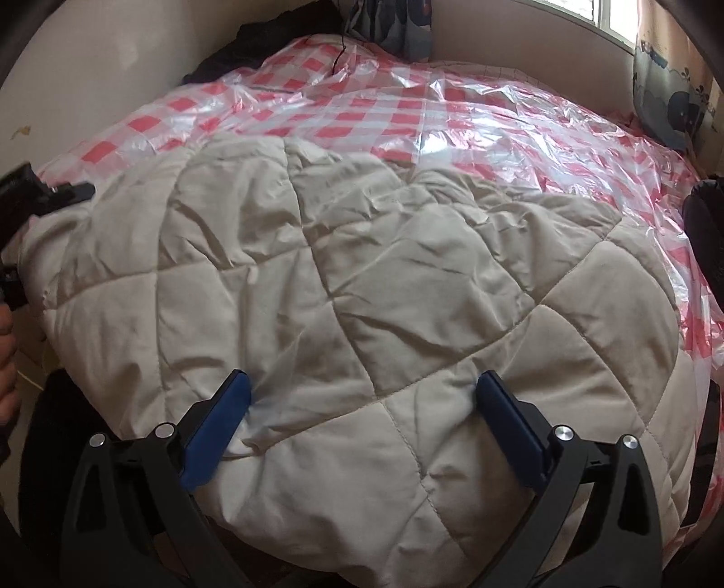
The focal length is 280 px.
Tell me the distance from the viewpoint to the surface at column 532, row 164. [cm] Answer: 33.2 cm.
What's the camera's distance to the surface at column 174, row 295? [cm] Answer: 11.5 cm.
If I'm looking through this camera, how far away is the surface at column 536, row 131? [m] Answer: 0.448 m.
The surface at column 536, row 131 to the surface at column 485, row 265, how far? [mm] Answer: 577 mm.
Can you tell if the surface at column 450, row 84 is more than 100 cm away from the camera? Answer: No.
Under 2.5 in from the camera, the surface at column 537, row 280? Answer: No.
